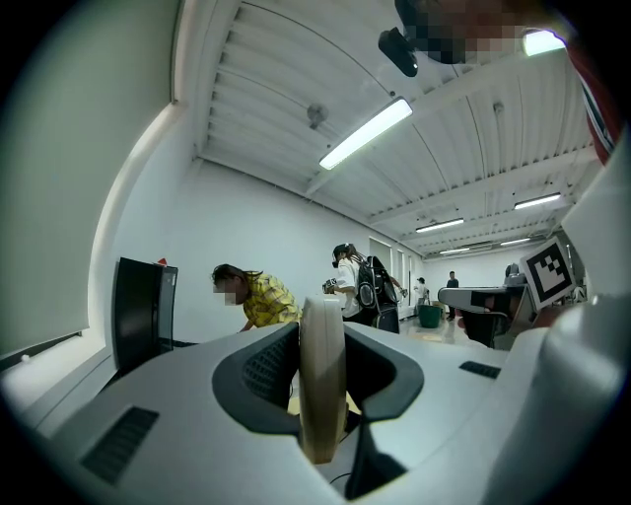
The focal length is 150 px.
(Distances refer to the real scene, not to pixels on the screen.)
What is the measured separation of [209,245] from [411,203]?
13.371 ft

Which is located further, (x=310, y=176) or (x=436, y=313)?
(x=436, y=313)

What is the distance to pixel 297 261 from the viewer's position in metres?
2.76

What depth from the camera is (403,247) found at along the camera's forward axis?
5280 mm

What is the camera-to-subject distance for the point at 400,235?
492.9cm

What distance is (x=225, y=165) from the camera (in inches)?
80.74

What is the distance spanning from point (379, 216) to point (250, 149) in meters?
3.28

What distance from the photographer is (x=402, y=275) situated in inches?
203.06

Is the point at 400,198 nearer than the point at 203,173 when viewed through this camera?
No

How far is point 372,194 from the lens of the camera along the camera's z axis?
298.5 centimetres

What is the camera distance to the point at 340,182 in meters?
2.73

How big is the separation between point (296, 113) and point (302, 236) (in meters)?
2.00

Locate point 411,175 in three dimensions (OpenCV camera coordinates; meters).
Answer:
(1.720, -1.356, 2.220)

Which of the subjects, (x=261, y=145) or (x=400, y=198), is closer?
(x=261, y=145)

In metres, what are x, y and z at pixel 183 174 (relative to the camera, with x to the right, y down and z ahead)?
(-1.962, -1.157, 1.662)

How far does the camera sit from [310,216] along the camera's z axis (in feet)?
9.99

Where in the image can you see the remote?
[321,380]

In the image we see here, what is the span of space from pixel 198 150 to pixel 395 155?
9.970 ft
